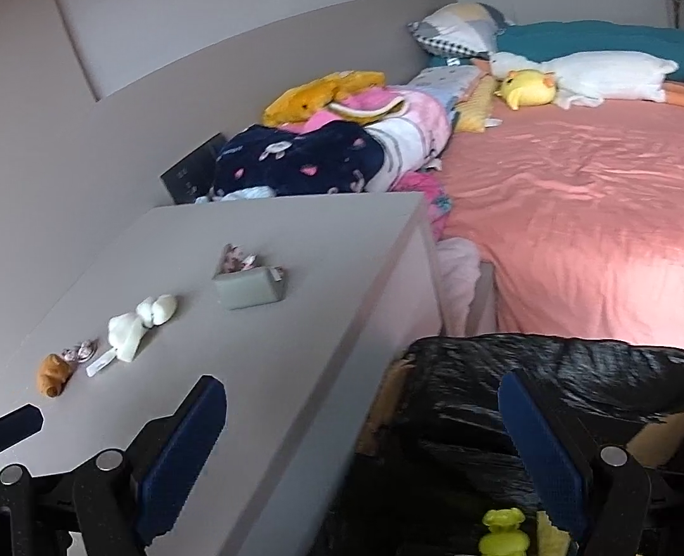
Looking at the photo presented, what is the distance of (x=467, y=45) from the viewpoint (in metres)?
1.41

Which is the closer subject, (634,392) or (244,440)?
(244,440)

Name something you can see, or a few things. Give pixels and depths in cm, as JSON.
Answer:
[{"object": "black-lined bin", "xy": [569, 385], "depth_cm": 28.4}, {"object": "pink bed", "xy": [645, 227], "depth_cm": 59.1}, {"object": "grey-green box", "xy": [249, 285], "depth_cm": 29.5}, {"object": "small crumpled wrapper", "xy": [80, 352], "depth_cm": 33.0}, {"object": "orange-brown scrap", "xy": [52, 374], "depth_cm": 30.1}]

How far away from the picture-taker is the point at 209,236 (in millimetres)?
439

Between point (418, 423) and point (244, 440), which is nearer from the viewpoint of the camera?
point (244, 440)

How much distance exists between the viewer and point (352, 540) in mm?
255

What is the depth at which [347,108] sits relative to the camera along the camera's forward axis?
737mm

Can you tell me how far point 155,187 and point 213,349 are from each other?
0.46m

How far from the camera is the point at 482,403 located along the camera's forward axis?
341mm

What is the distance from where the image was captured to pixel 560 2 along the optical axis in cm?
177.8

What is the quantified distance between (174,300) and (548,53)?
1621 mm

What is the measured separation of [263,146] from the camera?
0.61 metres

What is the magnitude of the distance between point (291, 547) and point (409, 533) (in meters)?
0.20

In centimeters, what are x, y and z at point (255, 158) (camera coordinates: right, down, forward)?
(-14.2, -19.3, 60.3)

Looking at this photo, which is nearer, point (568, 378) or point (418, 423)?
point (568, 378)

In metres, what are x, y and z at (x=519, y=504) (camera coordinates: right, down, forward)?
(0.196, 0.257, 0.350)

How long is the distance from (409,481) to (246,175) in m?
0.50

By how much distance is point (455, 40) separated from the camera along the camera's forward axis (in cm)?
141.3
